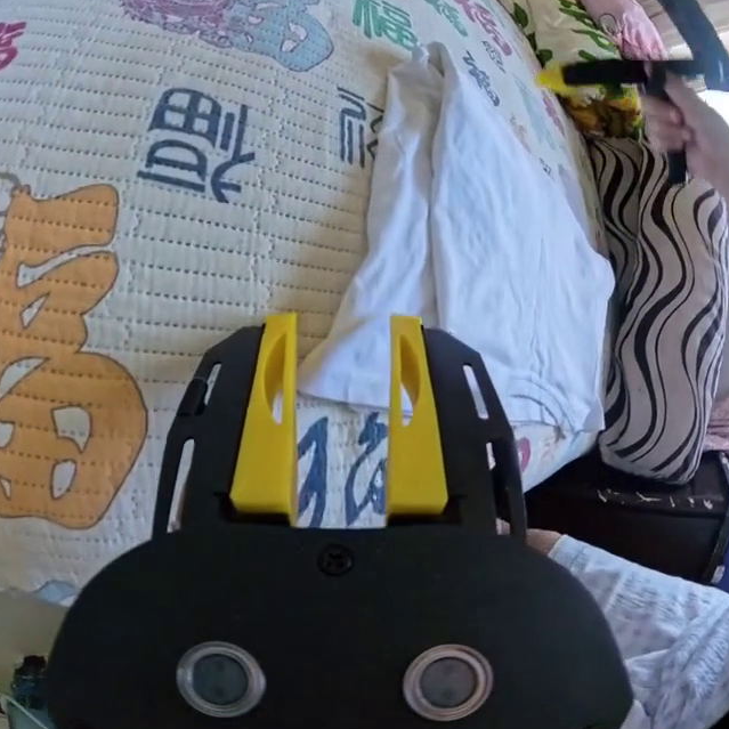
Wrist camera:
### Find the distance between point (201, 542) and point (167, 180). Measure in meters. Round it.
0.17

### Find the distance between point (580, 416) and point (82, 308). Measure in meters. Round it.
0.59

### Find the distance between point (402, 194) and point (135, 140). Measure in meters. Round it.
0.18

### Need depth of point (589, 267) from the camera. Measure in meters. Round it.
0.48

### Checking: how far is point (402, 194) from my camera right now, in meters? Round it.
0.22

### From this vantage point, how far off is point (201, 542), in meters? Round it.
0.05

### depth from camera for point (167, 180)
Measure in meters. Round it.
0.13

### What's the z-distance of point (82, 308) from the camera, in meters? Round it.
0.12

